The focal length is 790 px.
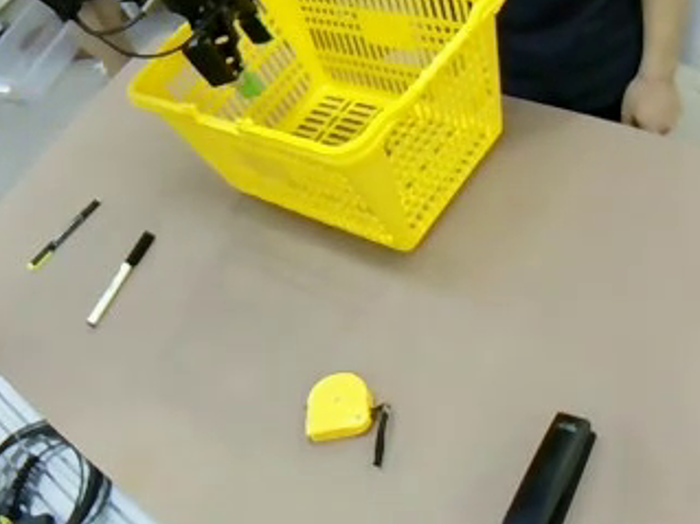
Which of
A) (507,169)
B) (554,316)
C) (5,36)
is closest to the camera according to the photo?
(554,316)

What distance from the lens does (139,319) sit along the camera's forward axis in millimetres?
898

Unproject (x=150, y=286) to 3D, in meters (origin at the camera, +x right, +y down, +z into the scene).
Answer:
(-0.237, 0.027, 0.923)

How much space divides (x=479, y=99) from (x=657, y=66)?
35.0cm

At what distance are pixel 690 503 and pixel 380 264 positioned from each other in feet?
1.28

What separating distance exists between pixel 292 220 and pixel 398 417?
29.4 centimetres

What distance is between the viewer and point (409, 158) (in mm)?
710

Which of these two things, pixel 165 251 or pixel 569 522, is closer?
pixel 569 522

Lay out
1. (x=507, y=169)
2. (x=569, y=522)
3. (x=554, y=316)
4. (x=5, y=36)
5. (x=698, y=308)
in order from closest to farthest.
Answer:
(x=569, y=522) → (x=698, y=308) → (x=554, y=316) → (x=507, y=169) → (x=5, y=36)

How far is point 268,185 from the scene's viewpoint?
2.803ft

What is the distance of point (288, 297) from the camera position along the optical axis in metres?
0.83

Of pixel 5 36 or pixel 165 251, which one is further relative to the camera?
pixel 5 36

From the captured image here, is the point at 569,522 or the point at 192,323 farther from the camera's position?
the point at 192,323

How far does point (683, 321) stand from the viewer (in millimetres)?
647

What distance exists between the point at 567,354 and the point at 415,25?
389mm

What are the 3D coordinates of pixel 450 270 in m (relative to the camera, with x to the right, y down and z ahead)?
(0.098, 0.008, 0.773)

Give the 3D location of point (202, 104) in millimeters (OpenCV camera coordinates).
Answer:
(-171, -184, 903)

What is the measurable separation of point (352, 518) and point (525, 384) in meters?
0.19

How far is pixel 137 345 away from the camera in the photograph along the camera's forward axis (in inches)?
34.37

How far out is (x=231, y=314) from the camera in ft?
2.77

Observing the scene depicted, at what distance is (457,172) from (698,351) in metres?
0.30

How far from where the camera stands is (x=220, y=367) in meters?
0.81

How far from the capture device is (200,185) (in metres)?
1.00
